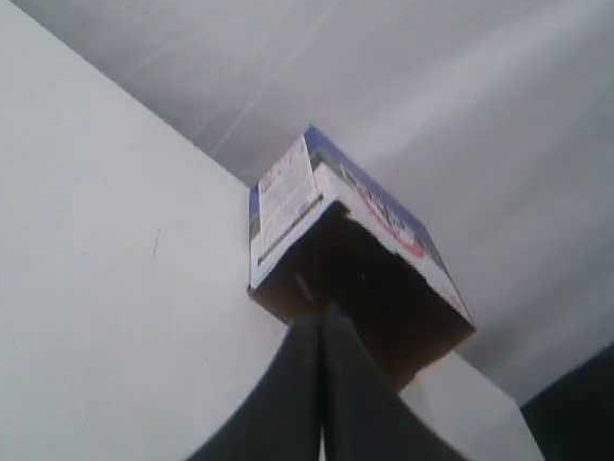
Work out whether the box at (347, 258) or point (464, 423) is the more distant one. -> Point (464, 423)
Could you tell me how far apart the box at (347, 258) and point (409, 177) really are? -> 32.6 cm
Who's closer to the camera, point (296, 259) or point (409, 177)? -> Point (296, 259)
